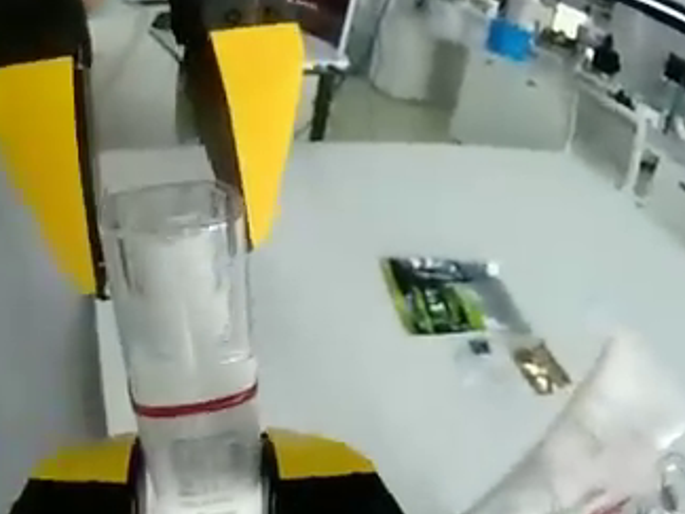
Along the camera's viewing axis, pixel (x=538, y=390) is 39.6 cm out.
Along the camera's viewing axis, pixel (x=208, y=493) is 10.0 cm out.
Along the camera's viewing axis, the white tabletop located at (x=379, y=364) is 37.6 cm out.
